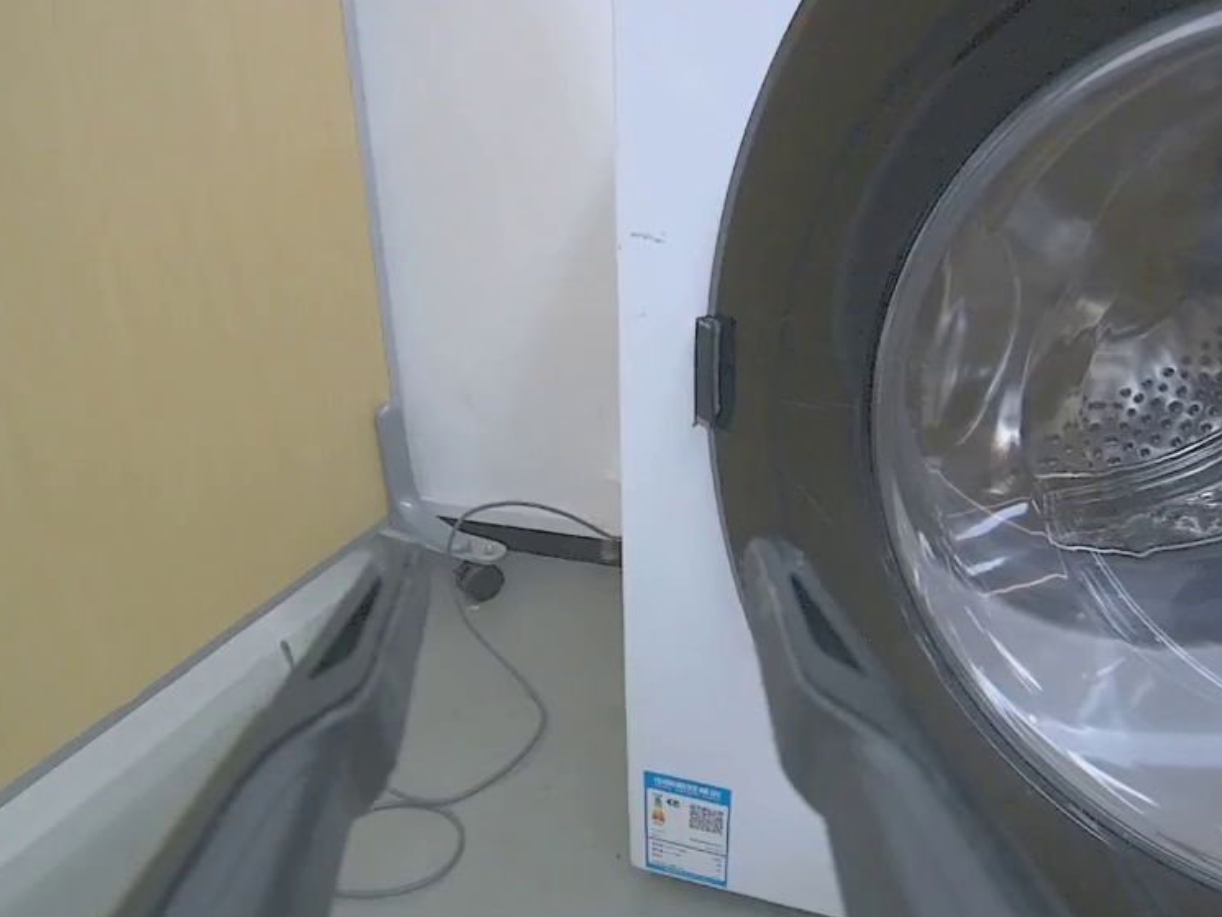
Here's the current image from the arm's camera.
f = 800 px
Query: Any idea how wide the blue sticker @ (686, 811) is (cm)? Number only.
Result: 6.7
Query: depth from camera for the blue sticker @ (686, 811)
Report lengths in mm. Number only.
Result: 626
